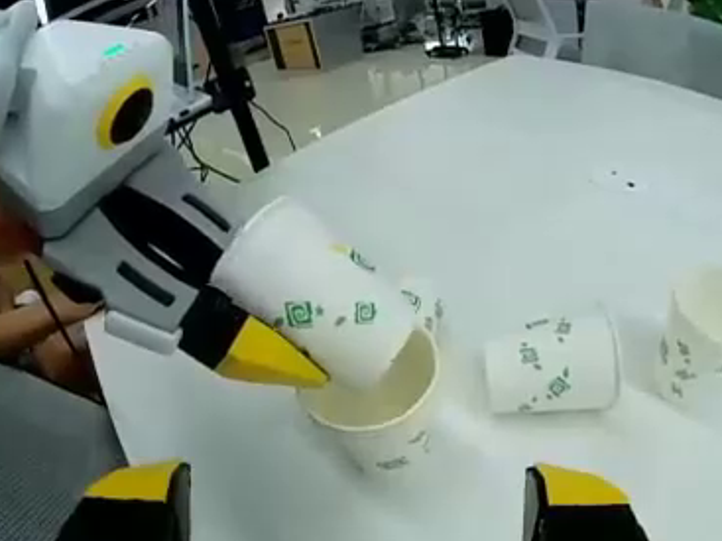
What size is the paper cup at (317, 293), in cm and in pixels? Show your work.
True size: about 8.3 cm
Edge pixels: (241, 232), (394, 355)
Size in the image = sqrt((394 - 241)^2 + (355 - 232)^2) = 196 px
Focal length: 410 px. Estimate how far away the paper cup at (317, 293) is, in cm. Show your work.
Distance from the camera = focal length * true size / size in the image = 410 * 8.3 / 196 = 17.4 cm
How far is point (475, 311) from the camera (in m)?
0.338
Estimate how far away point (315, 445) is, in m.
0.273
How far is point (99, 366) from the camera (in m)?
0.381
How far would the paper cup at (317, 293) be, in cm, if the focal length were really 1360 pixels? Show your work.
Distance from the camera = focal length * true size / size in the image = 1360 * 8.3 / 196 = 57.6 cm
